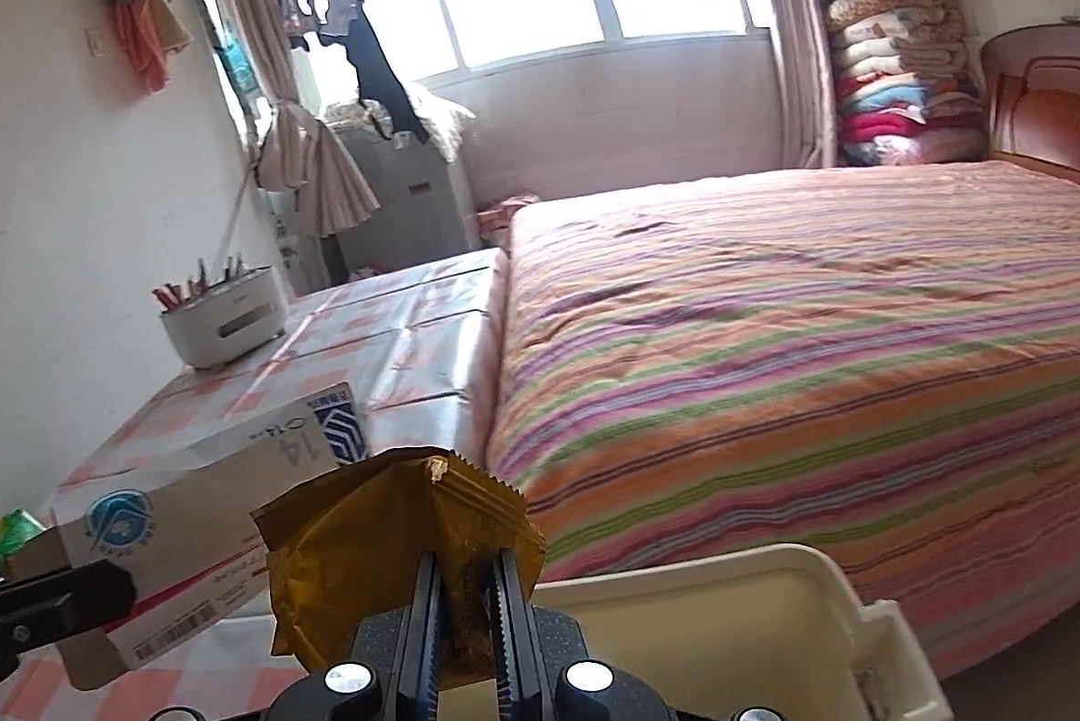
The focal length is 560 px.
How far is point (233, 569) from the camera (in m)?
0.177
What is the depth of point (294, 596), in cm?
12.3
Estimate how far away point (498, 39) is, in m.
2.217
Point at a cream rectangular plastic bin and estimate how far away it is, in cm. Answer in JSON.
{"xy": [732, 633], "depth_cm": 23.8}
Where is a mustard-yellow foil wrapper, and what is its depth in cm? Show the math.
Pixel: (350, 535)
Endpoints: (271, 588), (544, 549)
Size in pixels = √((544 − 271)² + (588 − 549)²) = 276 px
Actual size ≈ 6.9 cm
Depth = focal length × actual size / size in pixels = 560 × 6.9 / 276 = 14.0 cm
